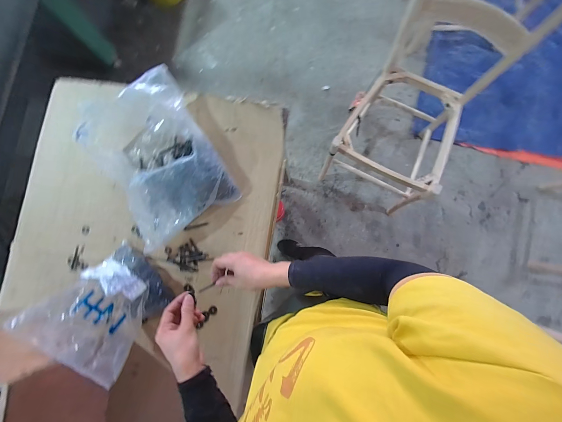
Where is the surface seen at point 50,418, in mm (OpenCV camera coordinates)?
(-440, 396, 473)

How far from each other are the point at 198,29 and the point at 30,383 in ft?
6.025

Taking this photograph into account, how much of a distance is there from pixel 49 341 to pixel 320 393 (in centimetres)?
56.8

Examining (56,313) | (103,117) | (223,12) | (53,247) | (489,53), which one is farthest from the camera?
(223,12)

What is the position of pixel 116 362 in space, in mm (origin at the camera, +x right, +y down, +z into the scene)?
(-337, 311, 508)

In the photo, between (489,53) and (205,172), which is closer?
(205,172)

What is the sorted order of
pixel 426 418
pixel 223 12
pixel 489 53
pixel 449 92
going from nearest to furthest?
pixel 426 418 < pixel 449 92 < pixel 489 53 < pixel 223 12

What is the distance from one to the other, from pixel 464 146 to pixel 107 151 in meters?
1.668

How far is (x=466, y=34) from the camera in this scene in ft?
4.776

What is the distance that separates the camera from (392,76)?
3.529 feet

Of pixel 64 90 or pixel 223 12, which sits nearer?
pixel 64 90

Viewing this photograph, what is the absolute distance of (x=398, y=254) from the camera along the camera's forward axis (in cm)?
134.1

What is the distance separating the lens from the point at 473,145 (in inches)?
54.34

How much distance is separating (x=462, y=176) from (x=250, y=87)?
130.9 centimetres

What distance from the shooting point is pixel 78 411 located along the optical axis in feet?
1.741

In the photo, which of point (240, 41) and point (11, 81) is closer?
point (11, 81)

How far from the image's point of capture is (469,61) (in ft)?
4.746

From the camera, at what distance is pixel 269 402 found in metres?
0.229

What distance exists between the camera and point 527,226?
1341 millimetres

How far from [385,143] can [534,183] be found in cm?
80.8

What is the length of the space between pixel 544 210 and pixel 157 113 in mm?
1879

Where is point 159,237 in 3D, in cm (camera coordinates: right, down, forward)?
(-28.9, 6.3, 58.8)

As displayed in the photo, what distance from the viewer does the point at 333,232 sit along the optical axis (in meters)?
1.403
